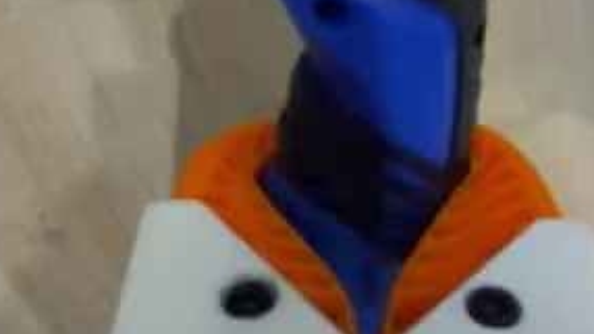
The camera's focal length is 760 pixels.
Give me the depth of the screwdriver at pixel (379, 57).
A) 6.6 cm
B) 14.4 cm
B
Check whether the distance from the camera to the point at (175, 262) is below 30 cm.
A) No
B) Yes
B
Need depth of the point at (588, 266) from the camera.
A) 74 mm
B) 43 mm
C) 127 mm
C
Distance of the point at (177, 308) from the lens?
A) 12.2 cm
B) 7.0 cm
A
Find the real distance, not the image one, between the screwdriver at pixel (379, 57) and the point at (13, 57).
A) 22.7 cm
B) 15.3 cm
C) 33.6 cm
B
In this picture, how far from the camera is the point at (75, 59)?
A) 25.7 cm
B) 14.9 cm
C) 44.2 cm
A
